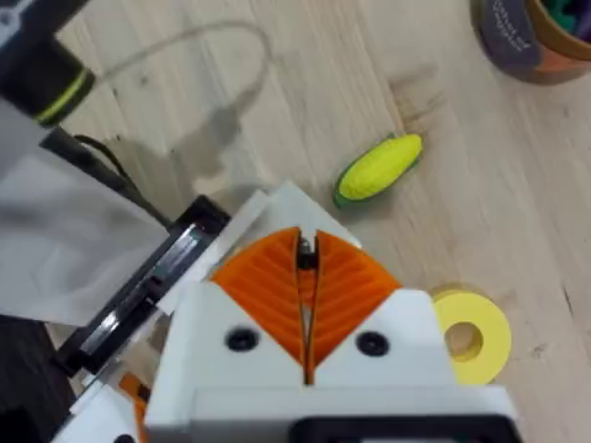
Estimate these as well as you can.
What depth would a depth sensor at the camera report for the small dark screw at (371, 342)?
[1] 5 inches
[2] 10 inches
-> 1
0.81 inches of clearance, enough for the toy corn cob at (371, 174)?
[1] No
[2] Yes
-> 1
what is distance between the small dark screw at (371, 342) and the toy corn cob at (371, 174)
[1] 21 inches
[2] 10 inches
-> 2
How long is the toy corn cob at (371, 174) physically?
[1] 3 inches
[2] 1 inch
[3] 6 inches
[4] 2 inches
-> 1
